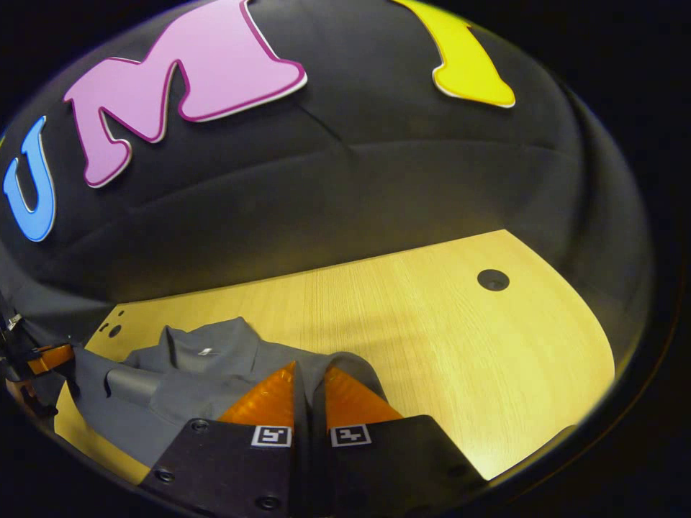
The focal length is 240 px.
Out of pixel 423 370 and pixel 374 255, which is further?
pixel 374 255

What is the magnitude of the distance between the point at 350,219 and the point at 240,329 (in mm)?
243

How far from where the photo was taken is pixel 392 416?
76 mm

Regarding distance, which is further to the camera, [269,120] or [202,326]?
[202,326]

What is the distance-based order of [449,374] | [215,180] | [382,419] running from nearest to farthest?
[382,419], [449,374], [215,180]

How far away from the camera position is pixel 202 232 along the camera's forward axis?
29.9 cm

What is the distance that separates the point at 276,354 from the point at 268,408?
0.205 metres

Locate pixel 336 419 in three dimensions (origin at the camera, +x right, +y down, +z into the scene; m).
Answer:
(0.000, 0.075, 0.074)

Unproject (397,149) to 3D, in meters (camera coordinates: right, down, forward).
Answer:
(0.073, -0.157, 0.260)

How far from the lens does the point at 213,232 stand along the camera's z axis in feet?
1.004

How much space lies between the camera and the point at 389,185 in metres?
0.302

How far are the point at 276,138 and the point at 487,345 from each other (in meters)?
0.365

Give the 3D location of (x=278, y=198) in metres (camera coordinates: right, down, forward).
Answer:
(-0.086, -0.092, 0.287)

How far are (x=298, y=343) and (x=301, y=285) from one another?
13.0 cm

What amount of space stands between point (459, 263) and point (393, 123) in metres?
0.262

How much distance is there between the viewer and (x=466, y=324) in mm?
255

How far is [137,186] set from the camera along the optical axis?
207 mm

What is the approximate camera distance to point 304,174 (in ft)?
0.877

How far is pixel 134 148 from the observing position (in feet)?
0.547

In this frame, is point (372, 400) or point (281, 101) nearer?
point (372, 400)

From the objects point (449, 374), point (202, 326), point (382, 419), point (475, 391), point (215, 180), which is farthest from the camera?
point (202, 326)

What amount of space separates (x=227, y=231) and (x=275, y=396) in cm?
28.9

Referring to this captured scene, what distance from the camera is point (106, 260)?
0.282 meters
